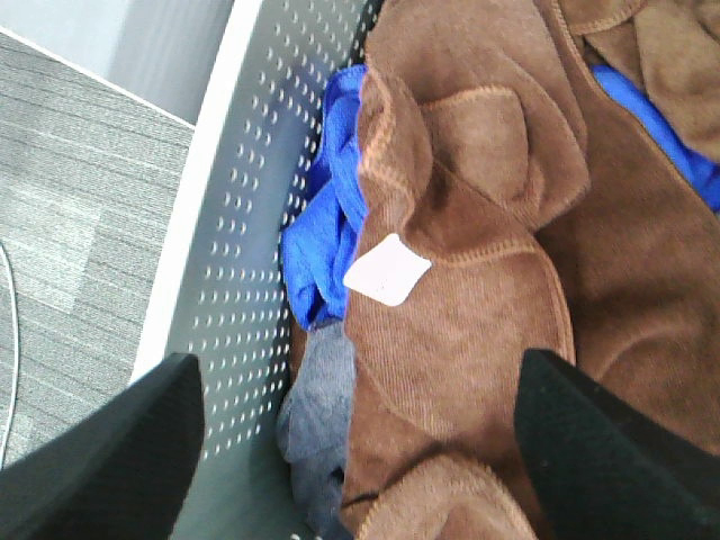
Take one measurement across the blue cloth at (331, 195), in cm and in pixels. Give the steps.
Actual span ≈ 14.1 cm
Endpoints: (302, 327), (360, 65)
Span in the image = sqrt((360 - 302)^2 + (327 - 65)^2) = 268 px
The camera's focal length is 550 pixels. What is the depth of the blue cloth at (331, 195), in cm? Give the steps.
Depth = focal length * actual span / span in the image = 550 * 14.1 / 268 = 28.9 cm
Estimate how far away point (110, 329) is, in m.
1.256
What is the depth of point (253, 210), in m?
0.251
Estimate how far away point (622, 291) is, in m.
0.242
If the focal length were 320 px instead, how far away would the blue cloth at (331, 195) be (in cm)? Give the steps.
Depth = focal length * actual span / span in the image = 320 * 14.1 / 268 = 16.8 cm
